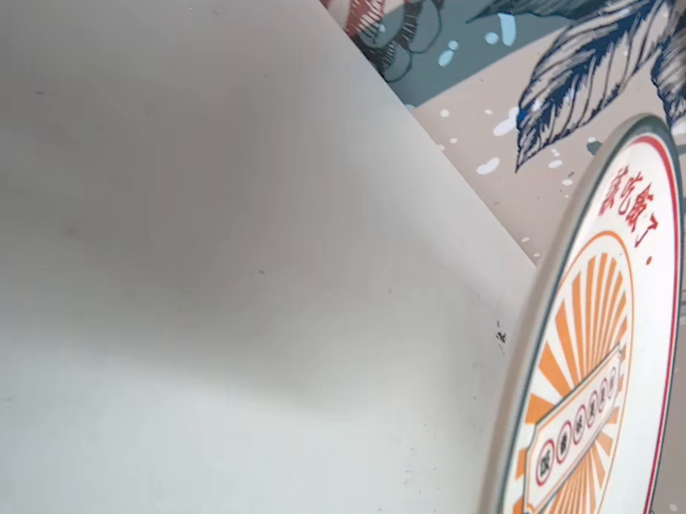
estimated depth of the point at column 145, row 16 (centimetres) = 26.4
the point at column 145, row 16–the point at column 435, row 153 distance (centimetres) = 28.2
the point at column 435, row 153 z distance from camera (centimetres) = 48.4
depth to the point at column 157, row 8 (centimetres) = 26.9
distant one of the point at column 163, row 59, the point at column 465, row 287 = point at column 465, row 287
